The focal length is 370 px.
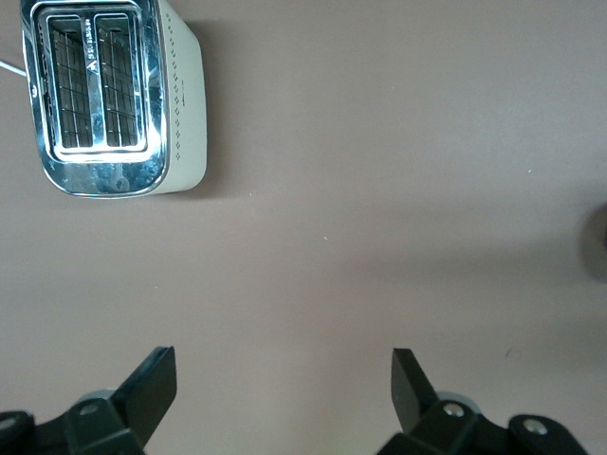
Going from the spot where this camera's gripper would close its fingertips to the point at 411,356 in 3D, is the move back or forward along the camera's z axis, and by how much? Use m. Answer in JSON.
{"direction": "back", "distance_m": 0.024}

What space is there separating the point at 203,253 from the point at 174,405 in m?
0.285

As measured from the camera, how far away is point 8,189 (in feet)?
1.963

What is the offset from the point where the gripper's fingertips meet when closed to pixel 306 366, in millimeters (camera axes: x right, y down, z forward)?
(11, 172, 472)

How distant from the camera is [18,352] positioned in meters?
0.641

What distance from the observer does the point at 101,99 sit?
0.418m

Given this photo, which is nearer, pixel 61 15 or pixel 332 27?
pixel 61 15

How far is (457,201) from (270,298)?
1.129 feet

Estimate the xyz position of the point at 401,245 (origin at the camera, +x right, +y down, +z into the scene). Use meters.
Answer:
(0.156, 0.024, 0.602)

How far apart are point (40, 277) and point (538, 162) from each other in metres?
0.842

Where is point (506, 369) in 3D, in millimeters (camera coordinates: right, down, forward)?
(347, 239, 632)

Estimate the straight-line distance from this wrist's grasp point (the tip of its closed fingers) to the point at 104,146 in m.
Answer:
0.378

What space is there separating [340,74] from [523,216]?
1.217ft

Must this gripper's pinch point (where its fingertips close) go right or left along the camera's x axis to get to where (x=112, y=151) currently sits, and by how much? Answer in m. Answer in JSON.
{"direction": "left", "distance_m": 0.214}

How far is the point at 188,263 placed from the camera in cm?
61.2

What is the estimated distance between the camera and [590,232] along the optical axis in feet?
1.946

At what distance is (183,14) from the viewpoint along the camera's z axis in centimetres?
55.4

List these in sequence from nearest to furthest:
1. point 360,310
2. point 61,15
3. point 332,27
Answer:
1. point 61,15
2. point 332,27
3. point 360,310

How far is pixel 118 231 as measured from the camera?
23.87 inches

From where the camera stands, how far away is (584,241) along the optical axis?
0.595 metres

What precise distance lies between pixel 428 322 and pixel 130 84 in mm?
567

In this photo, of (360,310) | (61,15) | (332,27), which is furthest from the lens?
(360,310)

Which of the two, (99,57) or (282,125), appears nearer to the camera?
(99,57)

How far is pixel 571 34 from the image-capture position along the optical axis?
0.548 m

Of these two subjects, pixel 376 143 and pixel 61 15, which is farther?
pixel 376 143

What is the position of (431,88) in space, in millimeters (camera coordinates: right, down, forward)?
(192, -220, 563)

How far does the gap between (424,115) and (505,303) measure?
1.121 ft
